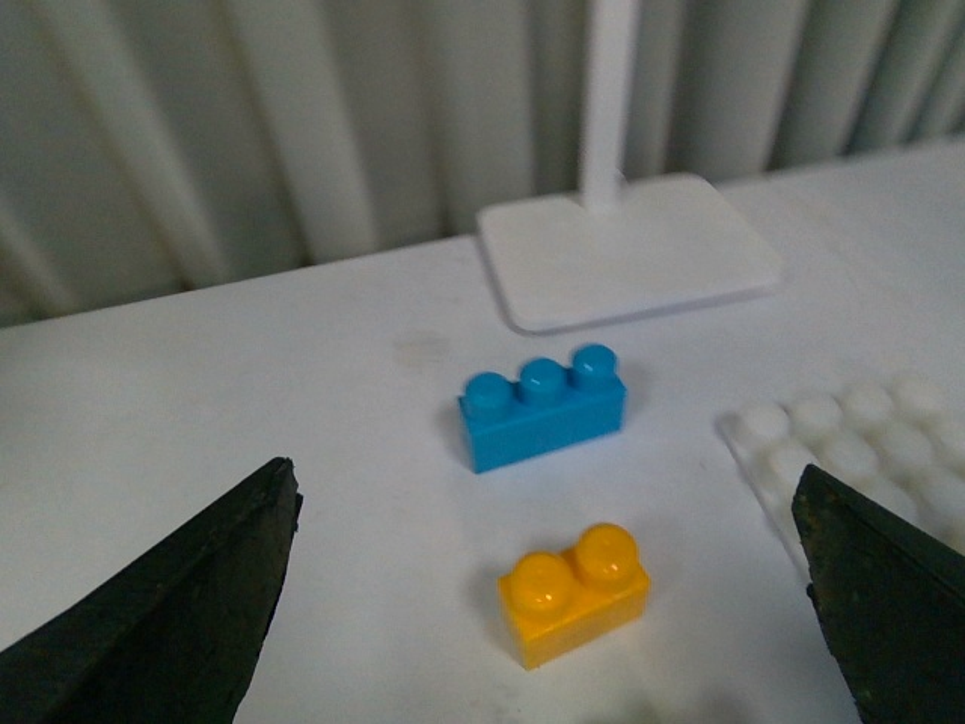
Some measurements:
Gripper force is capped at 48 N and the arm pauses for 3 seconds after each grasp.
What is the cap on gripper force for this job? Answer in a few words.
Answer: 48 N
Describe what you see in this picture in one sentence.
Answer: Two dark gripper fingers reach over a white table holding a blue toy block, a yellow-orange toy block, a white bumpy plate and a white stand base, with a pale pleated curtain behind.
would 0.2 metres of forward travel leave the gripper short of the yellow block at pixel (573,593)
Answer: No.
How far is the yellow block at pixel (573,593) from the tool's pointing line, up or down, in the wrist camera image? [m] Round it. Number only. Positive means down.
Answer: 0.14
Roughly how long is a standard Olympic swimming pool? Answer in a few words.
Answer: 50 metres
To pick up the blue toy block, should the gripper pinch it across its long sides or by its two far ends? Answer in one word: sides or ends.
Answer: Sides
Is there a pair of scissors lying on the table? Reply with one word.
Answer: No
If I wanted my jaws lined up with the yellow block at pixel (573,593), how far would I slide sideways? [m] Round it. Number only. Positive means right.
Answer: 0.03
